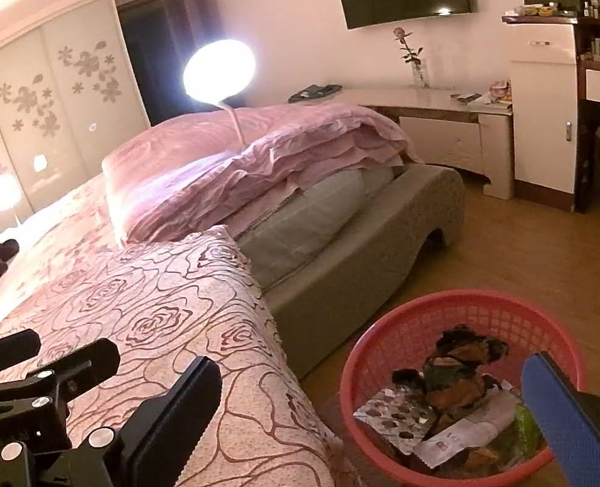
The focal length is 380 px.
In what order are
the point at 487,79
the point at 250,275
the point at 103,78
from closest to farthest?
the point at 250,275
the point at 487,79
the point at 103,78

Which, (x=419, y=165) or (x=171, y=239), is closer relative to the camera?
(x=171, y=239)

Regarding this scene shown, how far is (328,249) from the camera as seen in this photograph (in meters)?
1.015

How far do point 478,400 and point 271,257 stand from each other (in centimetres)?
69.7

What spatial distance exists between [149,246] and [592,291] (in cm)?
116.3

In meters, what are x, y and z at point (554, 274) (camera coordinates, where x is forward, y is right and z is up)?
(0.991, 0.800, -0.097)

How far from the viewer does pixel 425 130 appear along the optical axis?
1.630m

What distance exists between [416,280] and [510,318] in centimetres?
88.9

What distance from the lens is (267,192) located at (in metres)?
0.949

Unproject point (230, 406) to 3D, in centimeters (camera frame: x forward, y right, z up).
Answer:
(25.5, -5.5, -11.8)

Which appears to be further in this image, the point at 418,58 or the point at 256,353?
the point at 418,58

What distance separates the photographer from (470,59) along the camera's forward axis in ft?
5.393

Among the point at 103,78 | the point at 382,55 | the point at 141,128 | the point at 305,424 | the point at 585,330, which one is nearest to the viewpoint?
the point at 305,424

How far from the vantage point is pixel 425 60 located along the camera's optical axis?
1884 millimetres

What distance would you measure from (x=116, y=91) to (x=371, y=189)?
3241 millimetres

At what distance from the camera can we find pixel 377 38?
2.072 meters

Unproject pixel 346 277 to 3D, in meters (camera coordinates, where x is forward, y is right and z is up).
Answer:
(0.999, 0.124, -0.092)

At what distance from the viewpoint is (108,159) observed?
1.952 m

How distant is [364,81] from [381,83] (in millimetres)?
154

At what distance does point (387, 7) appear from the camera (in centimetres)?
180.7

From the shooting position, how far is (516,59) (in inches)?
42.74

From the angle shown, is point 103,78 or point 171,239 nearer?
point 171,239

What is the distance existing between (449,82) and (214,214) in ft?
5.292
